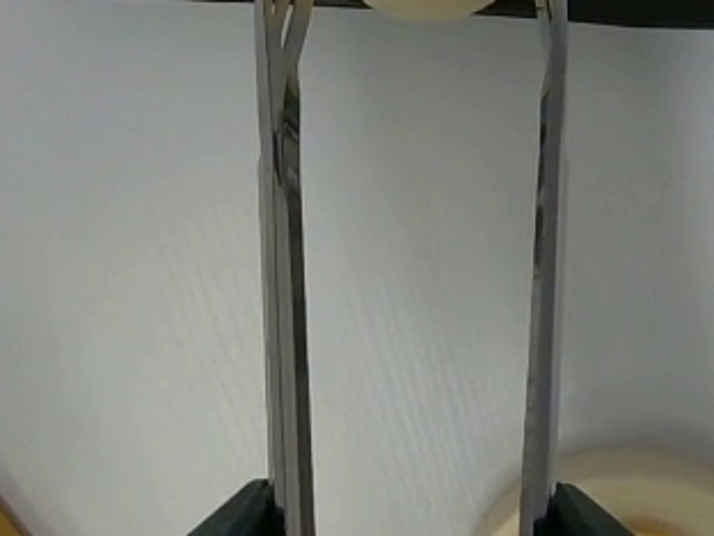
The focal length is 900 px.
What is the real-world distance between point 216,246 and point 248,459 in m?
0.08

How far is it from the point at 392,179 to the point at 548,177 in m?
0.05

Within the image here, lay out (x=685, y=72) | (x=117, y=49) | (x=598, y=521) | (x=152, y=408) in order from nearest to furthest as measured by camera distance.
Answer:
(x=598, y=521) < (x=685, y=72) < (x=117, y=49) < (x=152, y=408)

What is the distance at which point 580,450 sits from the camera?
0.30 m

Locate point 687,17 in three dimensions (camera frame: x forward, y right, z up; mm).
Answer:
(246, 89, 67)

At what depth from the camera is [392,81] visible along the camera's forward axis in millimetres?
286

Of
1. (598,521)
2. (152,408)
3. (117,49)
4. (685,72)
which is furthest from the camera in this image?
(152,408)

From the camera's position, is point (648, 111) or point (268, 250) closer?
point (648, 111)

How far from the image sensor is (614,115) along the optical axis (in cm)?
27.5

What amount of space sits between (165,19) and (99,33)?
0.075 feet

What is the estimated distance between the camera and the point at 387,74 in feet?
0.94

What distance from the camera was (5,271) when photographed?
0.33 metres

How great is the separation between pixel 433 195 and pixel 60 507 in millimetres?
192

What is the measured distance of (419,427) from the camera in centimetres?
31.3

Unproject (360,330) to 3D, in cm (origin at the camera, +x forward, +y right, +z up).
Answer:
(30.8, 0.1, -2.2)

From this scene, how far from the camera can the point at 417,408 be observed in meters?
0.31

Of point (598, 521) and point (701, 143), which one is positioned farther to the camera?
point (701, 143)

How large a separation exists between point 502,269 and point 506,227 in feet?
0.04

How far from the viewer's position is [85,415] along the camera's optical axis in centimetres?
33.7

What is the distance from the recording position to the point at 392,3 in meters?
0.24

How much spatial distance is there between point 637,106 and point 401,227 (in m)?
0.08

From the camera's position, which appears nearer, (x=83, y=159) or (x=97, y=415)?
(x=83, y=159)

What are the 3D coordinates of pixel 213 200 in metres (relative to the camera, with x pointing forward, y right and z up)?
(0.306, -0.047, 0.022)
